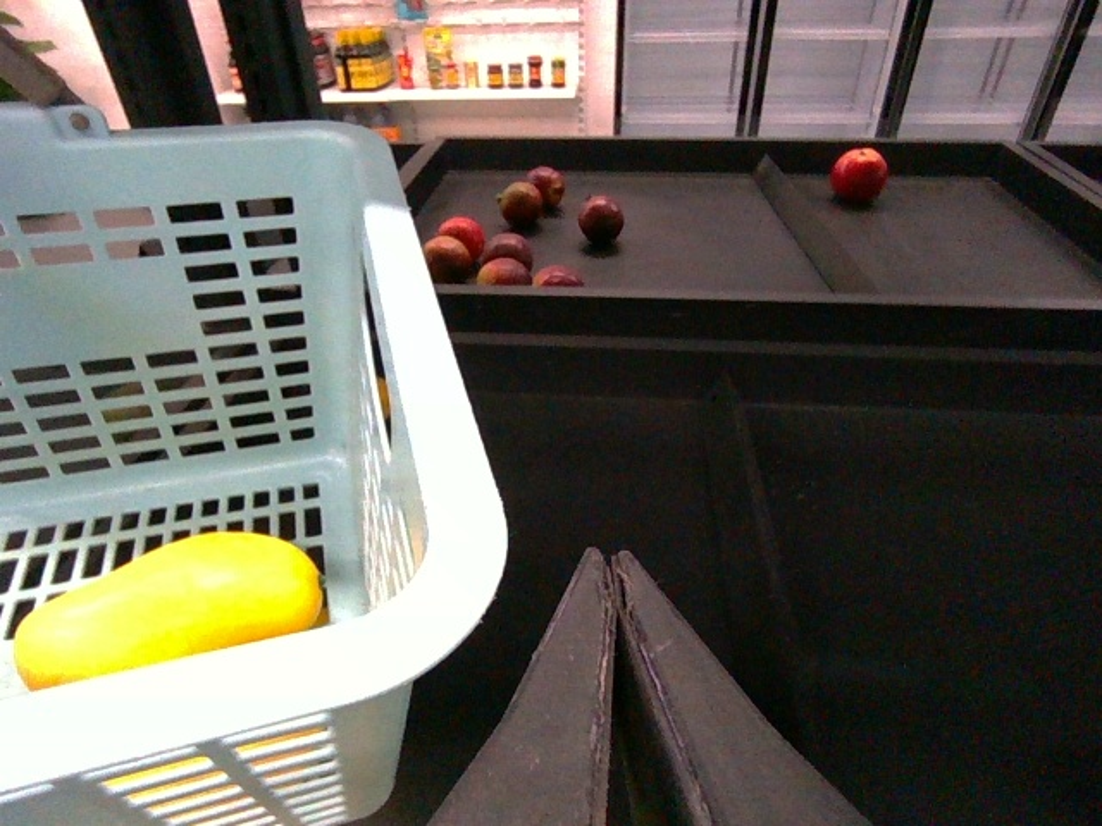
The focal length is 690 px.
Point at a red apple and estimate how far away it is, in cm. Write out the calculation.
Location: (860, 171)
Opposite edges: (860, 148), (860, 205)
Apparent span = 205 - 148 = 57 px
Actual span ≈ 10.1 cm
Distance = focal length × actual span / apparent span = 690 × 10.1 / 57 = 122.3 cm
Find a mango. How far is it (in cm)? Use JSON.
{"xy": [171, 608], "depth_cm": 28.0}
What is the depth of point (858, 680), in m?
0.512
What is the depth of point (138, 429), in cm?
36.9
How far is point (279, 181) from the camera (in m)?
0.313
